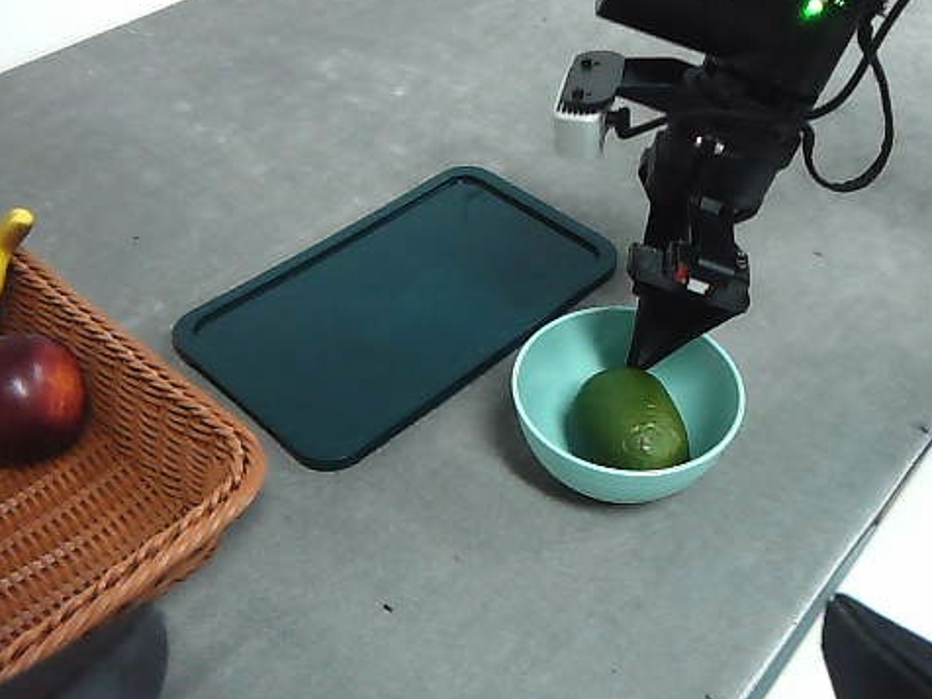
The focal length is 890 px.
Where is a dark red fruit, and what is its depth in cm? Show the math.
Pixel: (16, 396)
Opposite edges: (8, 336), (29, 463)
Apparent span = √((29 - 8)² + (463 - 336)²) = 129 px
Real span ≈ 6.7 cm
Depth = focal length · real span / apparent span = 890 · 6.7 / 129 = 46.2 cm
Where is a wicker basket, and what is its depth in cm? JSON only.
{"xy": [94, 508], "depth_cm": 46.2}
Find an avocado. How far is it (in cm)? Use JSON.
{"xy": [625, 419], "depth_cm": 45.7}
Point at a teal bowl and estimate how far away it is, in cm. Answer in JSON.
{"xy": [543, 359], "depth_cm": 49.1}
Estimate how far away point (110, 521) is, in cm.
45.7
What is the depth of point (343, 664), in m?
0.42
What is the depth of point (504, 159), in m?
0.70
